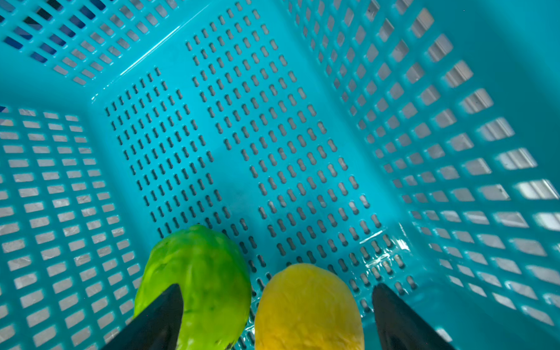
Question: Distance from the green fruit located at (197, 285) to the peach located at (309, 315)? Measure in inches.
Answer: Around 2.4 in.

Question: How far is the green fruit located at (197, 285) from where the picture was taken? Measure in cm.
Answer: Around 11.4 cm.

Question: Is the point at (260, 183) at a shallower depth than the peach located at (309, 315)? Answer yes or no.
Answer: No.

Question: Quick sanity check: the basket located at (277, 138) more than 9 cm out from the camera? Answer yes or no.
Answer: Yes.

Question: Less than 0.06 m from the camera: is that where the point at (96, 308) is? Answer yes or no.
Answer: No.

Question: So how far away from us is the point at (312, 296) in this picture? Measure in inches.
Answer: Around 4.1 in.

